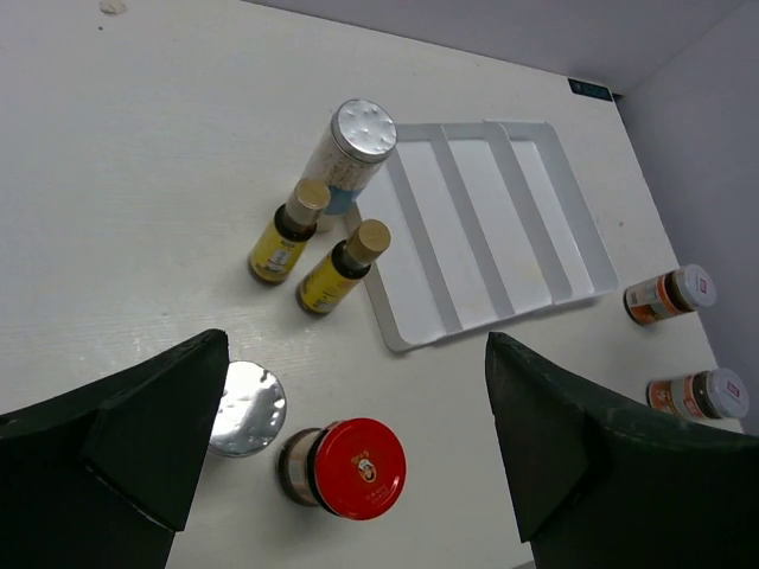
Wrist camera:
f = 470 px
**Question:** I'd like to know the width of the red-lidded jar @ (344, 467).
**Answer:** 0.059 meters wide.

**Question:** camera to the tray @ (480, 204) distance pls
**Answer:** I'd estimate 0.626 meters.

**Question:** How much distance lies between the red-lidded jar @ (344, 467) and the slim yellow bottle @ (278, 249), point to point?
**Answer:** That's roughly 0.189 meters.

